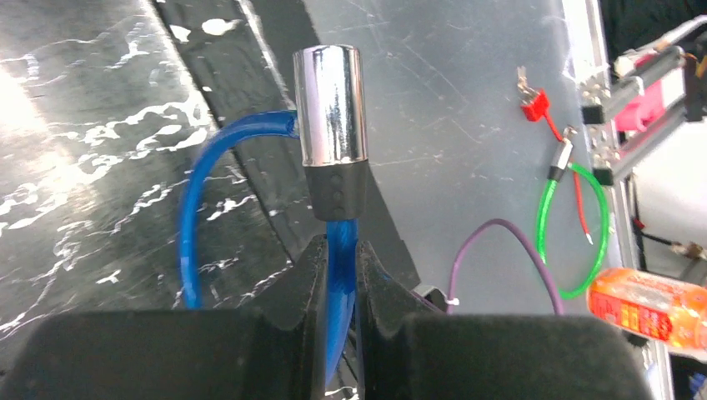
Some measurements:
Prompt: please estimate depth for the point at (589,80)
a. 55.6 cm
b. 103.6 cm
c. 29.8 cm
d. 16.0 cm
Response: a

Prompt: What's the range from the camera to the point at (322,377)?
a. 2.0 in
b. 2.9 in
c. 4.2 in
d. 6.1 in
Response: c

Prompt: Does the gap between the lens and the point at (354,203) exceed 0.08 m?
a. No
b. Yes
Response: b

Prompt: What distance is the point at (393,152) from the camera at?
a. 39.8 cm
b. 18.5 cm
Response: a

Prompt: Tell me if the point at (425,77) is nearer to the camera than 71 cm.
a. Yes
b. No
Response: a

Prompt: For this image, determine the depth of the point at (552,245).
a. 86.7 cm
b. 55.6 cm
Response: b

